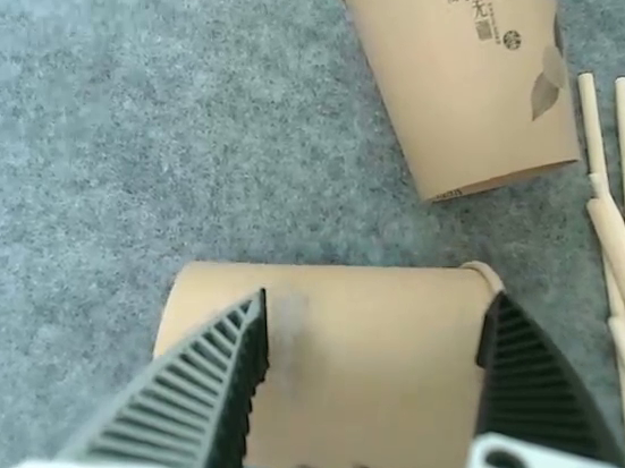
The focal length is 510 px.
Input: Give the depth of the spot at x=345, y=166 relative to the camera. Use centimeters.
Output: about 20 centimeters
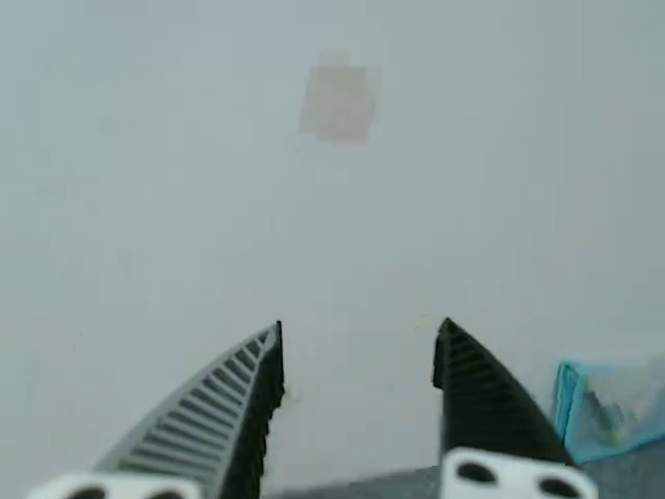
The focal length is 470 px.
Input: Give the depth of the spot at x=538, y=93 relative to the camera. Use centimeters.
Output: about 33 centimeters
